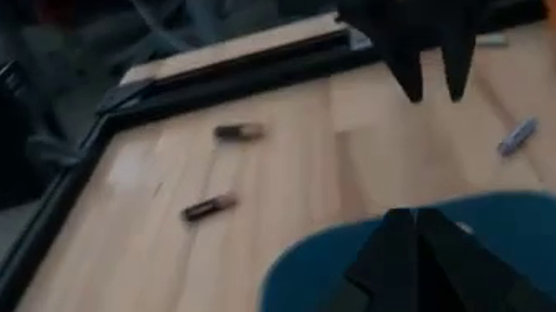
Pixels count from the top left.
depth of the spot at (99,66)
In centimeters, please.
354.4 cm

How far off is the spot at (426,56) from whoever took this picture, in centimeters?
53.6 cm

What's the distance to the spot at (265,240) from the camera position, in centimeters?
38.8 cm

